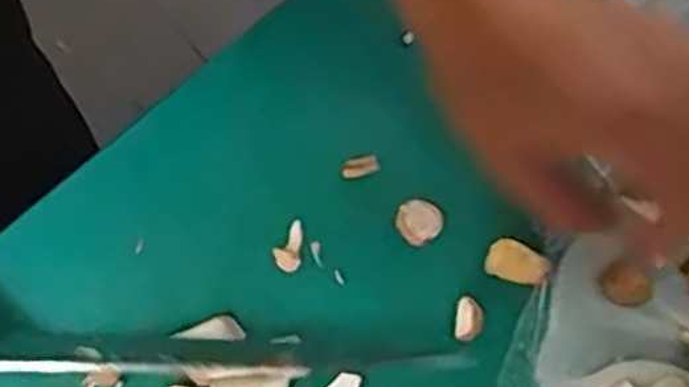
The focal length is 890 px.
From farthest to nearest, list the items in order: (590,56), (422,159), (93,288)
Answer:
(422,159) → (93,288) → (590,56)

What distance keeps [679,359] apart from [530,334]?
0.235 ft

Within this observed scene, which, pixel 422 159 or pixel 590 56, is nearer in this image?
pixel 590 56

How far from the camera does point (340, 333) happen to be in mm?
411

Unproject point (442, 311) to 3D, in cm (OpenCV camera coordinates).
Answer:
(4.4, 5.4, 42.2)

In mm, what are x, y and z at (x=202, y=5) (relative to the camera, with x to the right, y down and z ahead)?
(-219, -289, 1348)

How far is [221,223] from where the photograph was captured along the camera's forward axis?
1.364ft

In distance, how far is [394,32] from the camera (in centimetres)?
44.6

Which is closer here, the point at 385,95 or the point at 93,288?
the point at 93,288

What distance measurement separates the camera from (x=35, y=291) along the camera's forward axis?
1.263ft

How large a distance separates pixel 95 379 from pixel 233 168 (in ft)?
0.38

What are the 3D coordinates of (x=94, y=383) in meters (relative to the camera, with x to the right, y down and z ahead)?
(-0.110, 0.083, 0.384)

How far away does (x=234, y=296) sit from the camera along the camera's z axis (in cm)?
40.5

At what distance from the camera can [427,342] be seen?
0.42 m

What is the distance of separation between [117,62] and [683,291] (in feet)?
3.46

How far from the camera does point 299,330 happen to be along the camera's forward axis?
40.7 cm

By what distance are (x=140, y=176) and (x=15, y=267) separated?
0.233 ft

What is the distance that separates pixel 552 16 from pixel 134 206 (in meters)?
0.20

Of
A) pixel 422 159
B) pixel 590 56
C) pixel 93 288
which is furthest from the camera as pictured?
pixel 422 159

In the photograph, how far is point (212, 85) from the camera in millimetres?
432

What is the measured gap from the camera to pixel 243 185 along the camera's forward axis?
1.382 feet

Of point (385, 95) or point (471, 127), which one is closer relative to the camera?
point (471, 127)

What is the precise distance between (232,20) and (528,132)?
3.433ft
